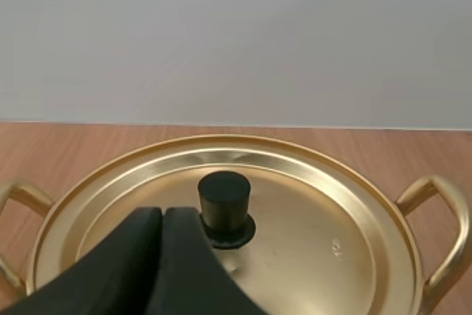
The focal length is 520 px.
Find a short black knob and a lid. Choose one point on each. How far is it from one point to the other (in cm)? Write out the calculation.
Short black knob: pixel (226, 189), depth ≈ 21.9 cm
Lid: pixel (328, 262), depth ≈ 22.0 cm
Difference across the image ≈ 5.4 cm
Depth difference = 22.0 - 21.9 = 0.1 cm
Distance = sqrt(difference across the image^2 + depth difference^2) = sqrt(5.4^2 + 0.1^2) = 5.4 cm
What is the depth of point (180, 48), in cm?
41.9
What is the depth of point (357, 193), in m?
0.257
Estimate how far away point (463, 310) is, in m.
0.278
